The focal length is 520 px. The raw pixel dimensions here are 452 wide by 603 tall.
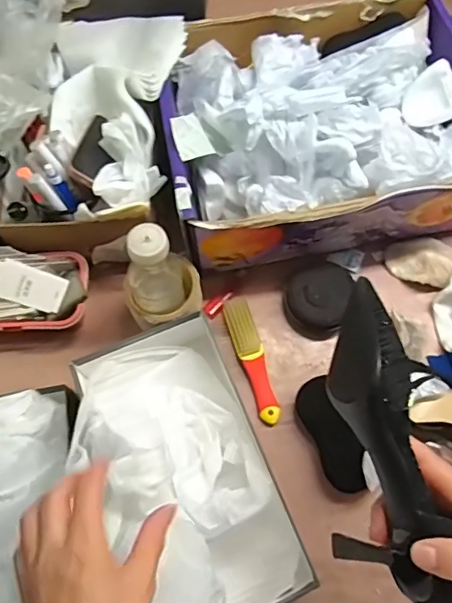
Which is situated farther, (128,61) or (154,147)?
(128,61)

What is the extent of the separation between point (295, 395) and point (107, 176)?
0.34 m

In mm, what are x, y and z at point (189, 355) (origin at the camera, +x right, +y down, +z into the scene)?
(-43, 65, 644)

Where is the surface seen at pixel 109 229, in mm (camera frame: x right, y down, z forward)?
(-137, -85, 619)

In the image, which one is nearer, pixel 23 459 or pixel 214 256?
pixel 23 459

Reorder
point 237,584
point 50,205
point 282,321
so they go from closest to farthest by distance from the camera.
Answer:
point 237,584 → point 50,205 → point 282,321

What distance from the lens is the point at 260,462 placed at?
540mm

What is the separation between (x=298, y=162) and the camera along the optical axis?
626 millimetres

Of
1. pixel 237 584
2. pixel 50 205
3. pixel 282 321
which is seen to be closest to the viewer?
pixel 237 584

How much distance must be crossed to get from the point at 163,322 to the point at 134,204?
13.6cm

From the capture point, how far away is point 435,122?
67.7 centimetres

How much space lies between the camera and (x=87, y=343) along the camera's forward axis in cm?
69.3

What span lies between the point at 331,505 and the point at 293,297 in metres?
0.24

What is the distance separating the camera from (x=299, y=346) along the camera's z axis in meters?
0.67

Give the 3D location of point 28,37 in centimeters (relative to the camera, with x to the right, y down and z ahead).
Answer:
(-24.1, -32.2, 63.0)

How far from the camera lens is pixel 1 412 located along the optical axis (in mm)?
553

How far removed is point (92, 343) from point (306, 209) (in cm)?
32.9

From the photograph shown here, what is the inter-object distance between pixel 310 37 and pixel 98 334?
50.0cm

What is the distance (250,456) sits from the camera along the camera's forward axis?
54.3cm

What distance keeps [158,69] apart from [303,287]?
1.050 feet

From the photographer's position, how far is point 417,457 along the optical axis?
1.193ft

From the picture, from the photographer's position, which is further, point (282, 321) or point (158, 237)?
point (282, 321)

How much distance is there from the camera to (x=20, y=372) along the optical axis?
2.202 feet
